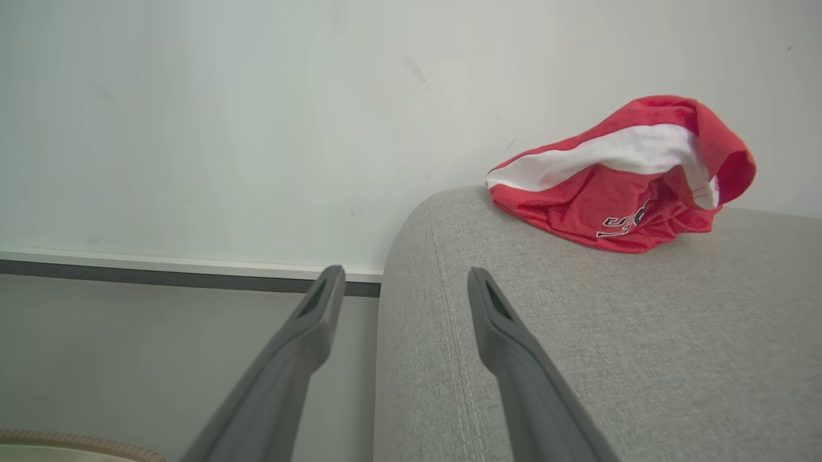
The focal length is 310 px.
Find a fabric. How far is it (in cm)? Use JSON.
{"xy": [629, 185], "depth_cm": 21.4}
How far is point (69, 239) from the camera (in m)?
0.544
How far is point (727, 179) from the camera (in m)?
0.195
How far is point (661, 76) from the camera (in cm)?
42.5
